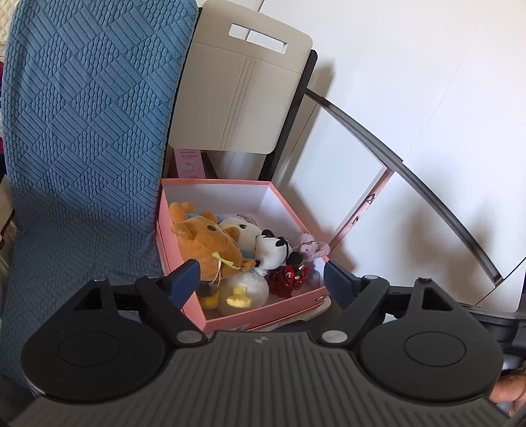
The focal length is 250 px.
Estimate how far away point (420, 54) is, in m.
0.405
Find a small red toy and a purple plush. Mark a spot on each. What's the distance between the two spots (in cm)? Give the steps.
Small red toy: pixel (287, 279), depth ≈ 47.9 cm
Purple plush: pixel (309, 248), depth ≈ 49.5 cm
Difference across the image ≈ 7.6 cm
Depth difference = 49.5 − 47.9 = 1.6 cm
Straight-line distance = √(difference across the image² + depth difference²) = √(7.6² + 1.6²) = 7.8 cm
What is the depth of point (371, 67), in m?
0.531
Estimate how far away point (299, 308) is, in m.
0.450
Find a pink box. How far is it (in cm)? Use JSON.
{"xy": [260, 199], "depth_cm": 69.4}
